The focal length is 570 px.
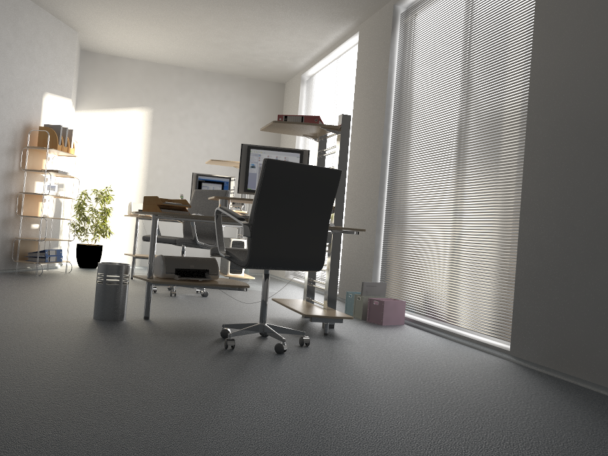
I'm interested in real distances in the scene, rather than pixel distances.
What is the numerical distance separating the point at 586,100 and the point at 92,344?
2.94 m

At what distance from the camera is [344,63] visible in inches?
268

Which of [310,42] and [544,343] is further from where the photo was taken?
[310,42]

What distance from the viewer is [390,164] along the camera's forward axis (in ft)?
17.9

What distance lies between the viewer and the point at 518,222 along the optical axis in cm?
368

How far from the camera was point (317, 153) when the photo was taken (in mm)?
4628

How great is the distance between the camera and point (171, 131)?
8357 mm

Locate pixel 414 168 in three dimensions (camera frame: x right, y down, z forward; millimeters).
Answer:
(957, -521, 5008)

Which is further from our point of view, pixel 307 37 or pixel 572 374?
pixel 307 37

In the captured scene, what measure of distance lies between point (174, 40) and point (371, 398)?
6.04m

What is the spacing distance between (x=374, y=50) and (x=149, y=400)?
4614mm

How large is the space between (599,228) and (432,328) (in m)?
1.69

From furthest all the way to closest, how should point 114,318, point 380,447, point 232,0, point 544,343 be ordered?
point 232,0
point 114,318
point 544,343
point 380,447

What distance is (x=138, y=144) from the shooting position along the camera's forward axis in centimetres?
821

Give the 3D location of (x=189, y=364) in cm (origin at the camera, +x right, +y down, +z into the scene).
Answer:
(-54, 65, 272)

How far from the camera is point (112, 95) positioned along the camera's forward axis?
8.09 m

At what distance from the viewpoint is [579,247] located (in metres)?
3.11

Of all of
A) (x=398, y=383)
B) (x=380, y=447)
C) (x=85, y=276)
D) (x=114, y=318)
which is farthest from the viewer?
(x=85, y=276)

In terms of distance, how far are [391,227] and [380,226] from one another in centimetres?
18

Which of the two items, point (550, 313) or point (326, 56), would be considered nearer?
point (550, 313)

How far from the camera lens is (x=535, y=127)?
3501 mm

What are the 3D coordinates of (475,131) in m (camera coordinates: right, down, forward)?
(1.25, -0.70, 4.19)

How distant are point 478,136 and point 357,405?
2.53 metres
